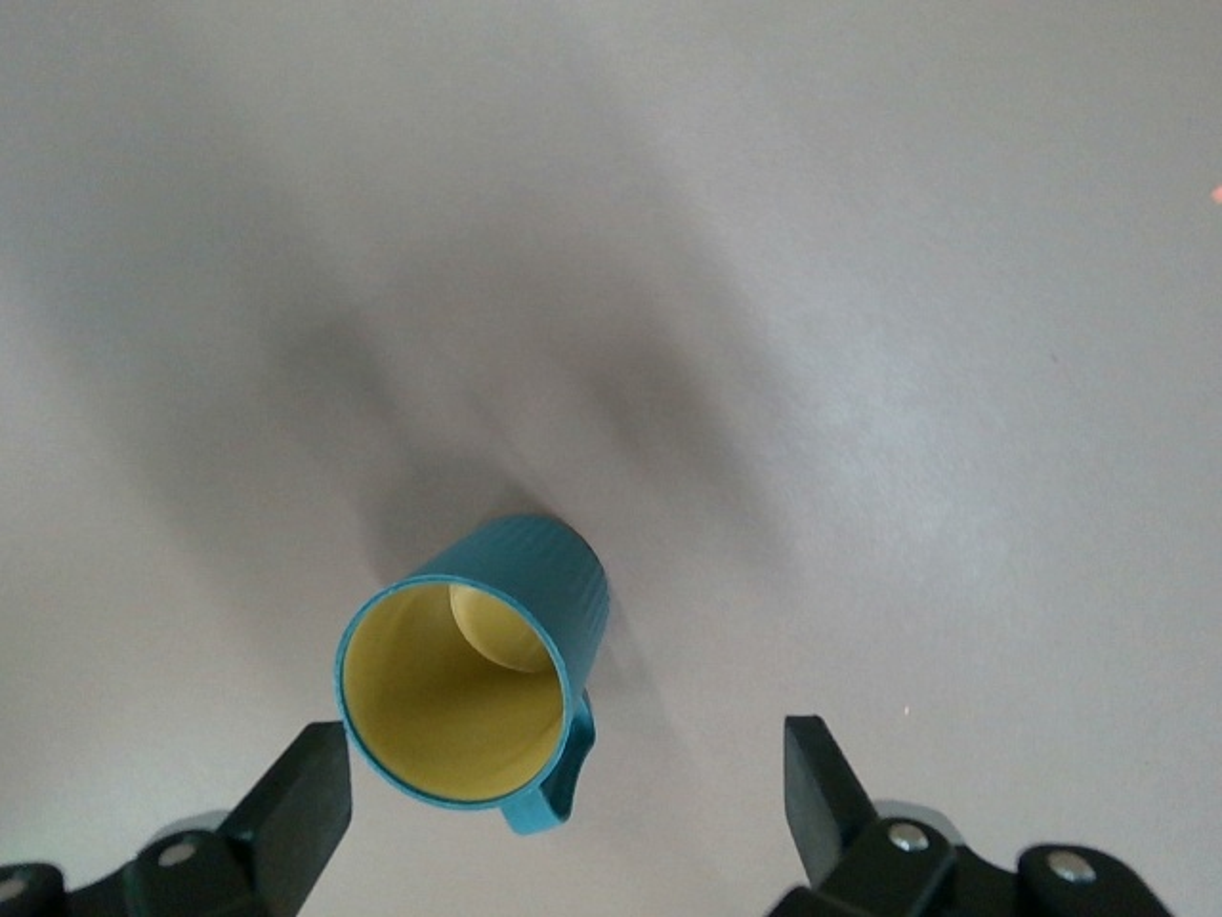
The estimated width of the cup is 8 centimetres.
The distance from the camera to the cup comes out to 32 centimetres.
